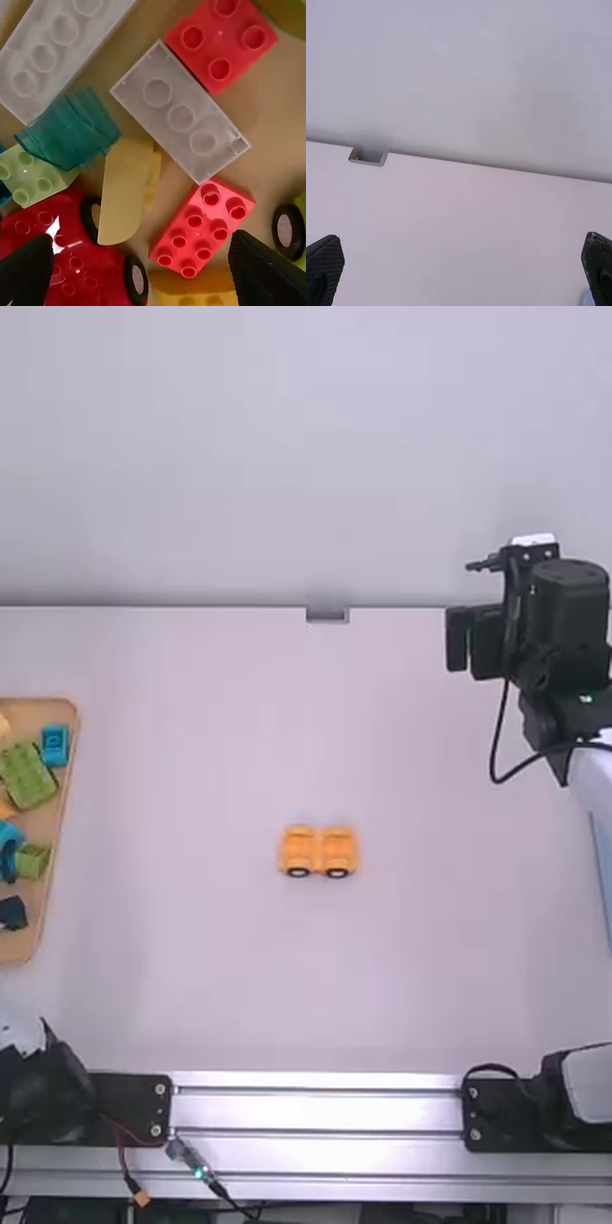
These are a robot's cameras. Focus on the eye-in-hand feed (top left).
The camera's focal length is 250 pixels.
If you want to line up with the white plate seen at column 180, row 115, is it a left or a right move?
Right
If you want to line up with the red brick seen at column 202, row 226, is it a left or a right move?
Right
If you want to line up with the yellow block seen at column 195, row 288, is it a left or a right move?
Right
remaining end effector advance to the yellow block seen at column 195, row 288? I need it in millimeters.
29 millimeters
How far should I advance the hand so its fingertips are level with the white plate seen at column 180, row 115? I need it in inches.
1.7 inches
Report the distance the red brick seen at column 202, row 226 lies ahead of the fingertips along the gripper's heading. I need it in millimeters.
38 millimeters
